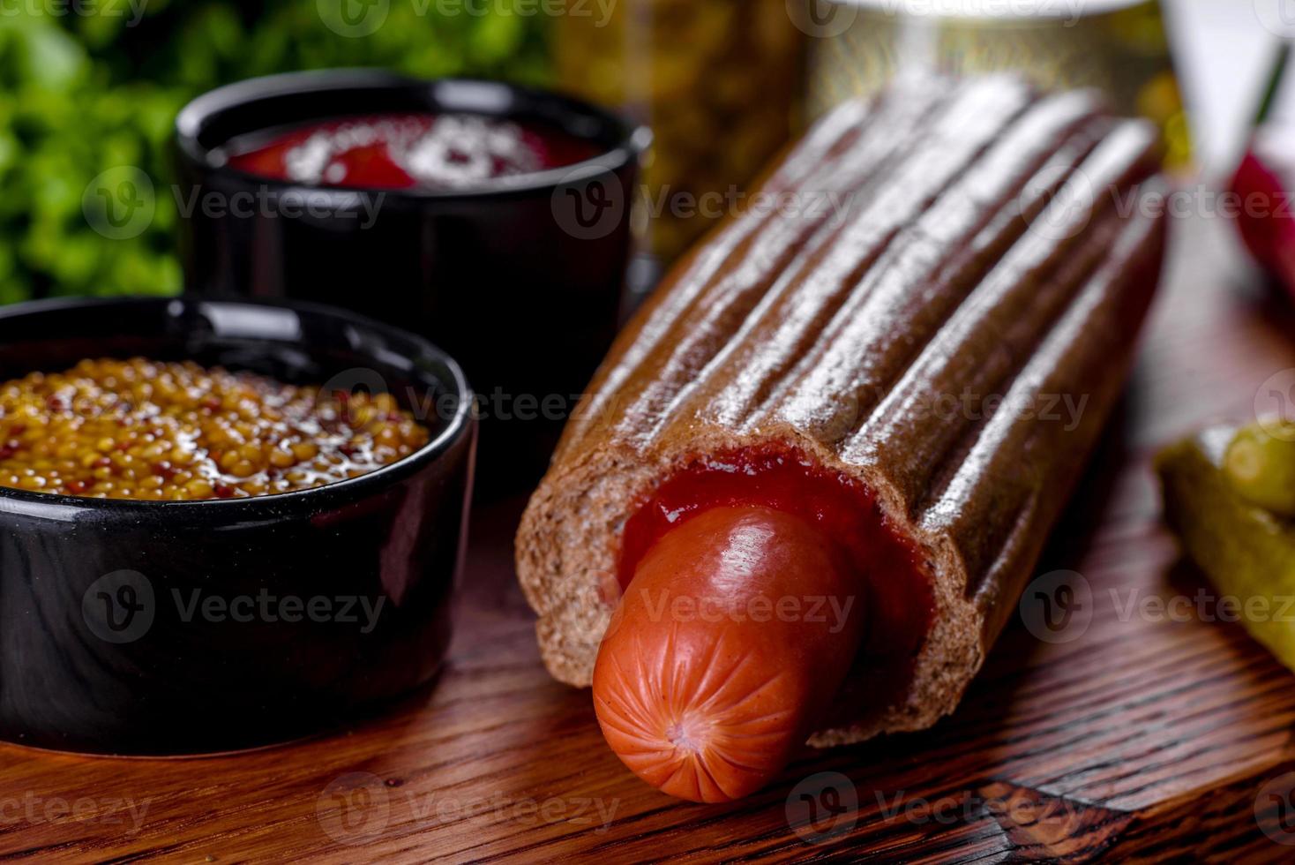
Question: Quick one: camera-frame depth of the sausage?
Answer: ~10 inches

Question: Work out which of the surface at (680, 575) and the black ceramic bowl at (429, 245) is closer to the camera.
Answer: The surface at (680, 575)

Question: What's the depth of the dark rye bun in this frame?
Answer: ~12 inches

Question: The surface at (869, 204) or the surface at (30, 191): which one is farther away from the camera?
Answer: The surface at (30, 191)

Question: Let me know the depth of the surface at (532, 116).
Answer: ~15 inches

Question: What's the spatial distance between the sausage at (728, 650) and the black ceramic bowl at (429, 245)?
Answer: ~4 inches

